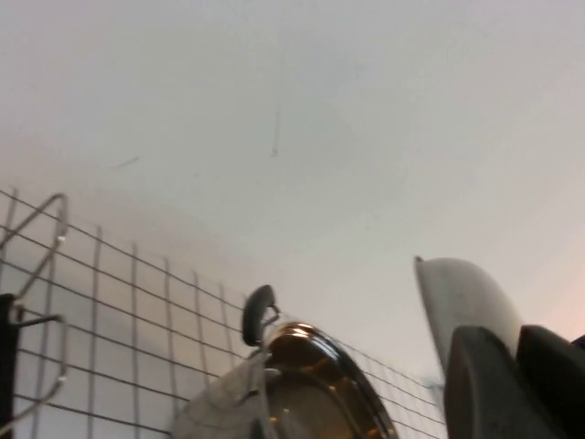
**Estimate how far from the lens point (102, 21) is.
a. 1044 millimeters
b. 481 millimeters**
b. 481 millimeters

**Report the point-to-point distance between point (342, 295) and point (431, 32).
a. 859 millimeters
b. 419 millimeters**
b. 419 millimeters

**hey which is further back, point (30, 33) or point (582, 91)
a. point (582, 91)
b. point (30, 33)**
a. point (582, 91)

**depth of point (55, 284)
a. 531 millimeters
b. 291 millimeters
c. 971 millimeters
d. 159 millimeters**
a. 531 millimeters

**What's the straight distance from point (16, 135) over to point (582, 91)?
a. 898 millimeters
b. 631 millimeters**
b. 631 millimeters

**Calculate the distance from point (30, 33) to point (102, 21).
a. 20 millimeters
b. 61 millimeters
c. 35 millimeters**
b. 61 millimeters

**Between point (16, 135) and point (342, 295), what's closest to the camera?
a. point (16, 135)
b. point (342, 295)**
a. point (16, 135)

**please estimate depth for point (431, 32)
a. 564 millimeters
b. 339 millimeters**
a. 564 millimeters

